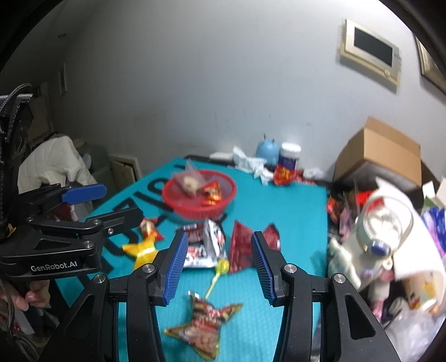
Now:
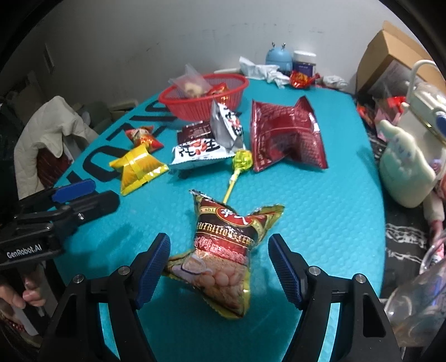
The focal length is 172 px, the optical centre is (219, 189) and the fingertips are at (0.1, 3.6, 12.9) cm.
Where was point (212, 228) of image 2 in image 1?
[200, 316]
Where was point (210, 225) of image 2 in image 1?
[199, 314]
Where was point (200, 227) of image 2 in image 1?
[194, 315]
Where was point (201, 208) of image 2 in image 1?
[195, 304]
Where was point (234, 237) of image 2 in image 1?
[211, 321]
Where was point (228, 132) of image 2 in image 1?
[214, 250]
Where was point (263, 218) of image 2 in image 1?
[229, 310]
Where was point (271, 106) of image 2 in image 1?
[247, 231]
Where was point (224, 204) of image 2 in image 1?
[208, 301]
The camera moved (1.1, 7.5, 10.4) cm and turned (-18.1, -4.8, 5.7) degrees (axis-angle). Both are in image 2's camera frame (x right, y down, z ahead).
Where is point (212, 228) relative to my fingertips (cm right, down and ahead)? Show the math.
Match in image 1: (200, 316)
Lens distortion: too large to triangulate
Depth by eye ≈ 11.2 cm
Right of the camera = (x − centre x) × depth ÷ focal length = (212 − 219) × 11.2 ÷ 172 = -0.5 cm
Down from the camera = (y − centre y) × depth ÷ focal length = (228 − 189) × 11.2 ÷ 172 = 2.5 cm
From the fingertips = (right, down, depth) − fingertips = (-0.5, 2.5, 11.2) − (0.1, 3.6, 12.9) = (-0.6, -1.1, -1.7) cm
Between the fingers? maybe
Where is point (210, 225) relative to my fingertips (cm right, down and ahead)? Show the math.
Match in image 1: (199, 314)
Lens distortion: too large to triangulate
Depth by eye ≈ 11.4 cm
Right of the camera = (x − centre x) × depth ÷ focal length = (210 − 219) × 11.4 ÷ 172 = -0.6 cm
Down from the camera = (y − centre y) × depth ÷ focal length = (225 − 189) × 11.4 ÷ 172 = 2.4 cm
From the fingertips = (right, down, depth) − fingertips = (-0.6, 2.4, 11.4) − (0.1, 3.6, 12.9) = (-0.7, -1.2, -1.5) cm
Between the fingers? maybe
